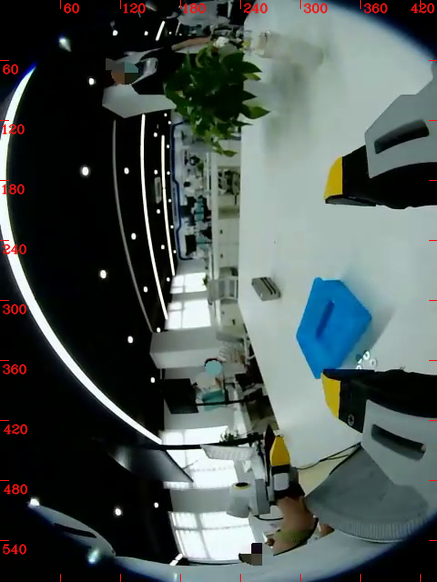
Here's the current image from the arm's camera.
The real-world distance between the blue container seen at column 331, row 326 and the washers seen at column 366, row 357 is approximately 0.1 m.
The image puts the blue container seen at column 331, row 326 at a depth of 0.3 m.
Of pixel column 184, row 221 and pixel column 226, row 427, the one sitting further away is pixel column 184, row 221.
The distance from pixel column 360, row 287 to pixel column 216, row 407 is 2.1 m.
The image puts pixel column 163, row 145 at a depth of 3.9 m.
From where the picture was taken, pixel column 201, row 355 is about 4.1 m away.
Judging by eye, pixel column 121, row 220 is 3.1 m from the camera.
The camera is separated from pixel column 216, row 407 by 1.8 m.
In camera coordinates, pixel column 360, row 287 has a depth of 0.3 m.
